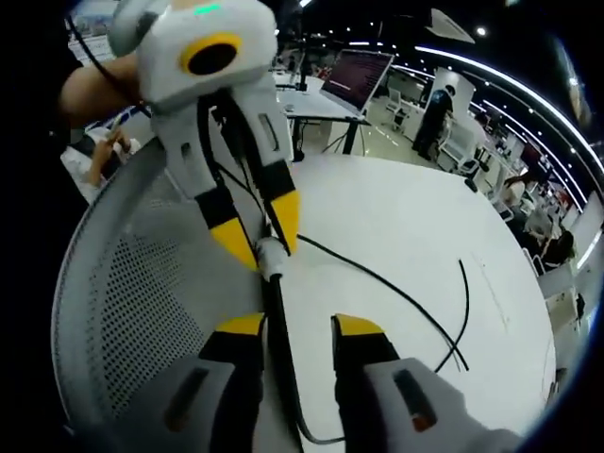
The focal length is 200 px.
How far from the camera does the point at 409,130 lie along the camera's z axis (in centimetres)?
350.2

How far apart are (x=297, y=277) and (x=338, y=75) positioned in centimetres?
75.5

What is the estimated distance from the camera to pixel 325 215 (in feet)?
1.390

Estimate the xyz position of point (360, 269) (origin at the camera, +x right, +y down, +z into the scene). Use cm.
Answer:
(10.6, 7.3, 34.5)

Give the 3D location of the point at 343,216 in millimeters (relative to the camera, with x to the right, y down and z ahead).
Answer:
(89, -27, 430)

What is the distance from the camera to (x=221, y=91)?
3.87 inches

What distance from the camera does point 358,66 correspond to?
50.9 cm

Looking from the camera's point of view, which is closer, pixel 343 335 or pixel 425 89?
pixel 343 335

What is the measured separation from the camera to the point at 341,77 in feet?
1.937

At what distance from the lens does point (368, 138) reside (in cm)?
303.7

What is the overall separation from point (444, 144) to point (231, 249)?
10.459ft

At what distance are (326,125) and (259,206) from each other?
199.5cm

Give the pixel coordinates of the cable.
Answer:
(281, 359)

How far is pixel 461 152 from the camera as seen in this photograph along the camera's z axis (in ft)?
6.172

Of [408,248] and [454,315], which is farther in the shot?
[408,248]

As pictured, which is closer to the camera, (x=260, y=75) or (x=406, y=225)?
(x=260, y=75)

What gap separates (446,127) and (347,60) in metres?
2.851

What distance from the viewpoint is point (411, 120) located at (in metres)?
3.340
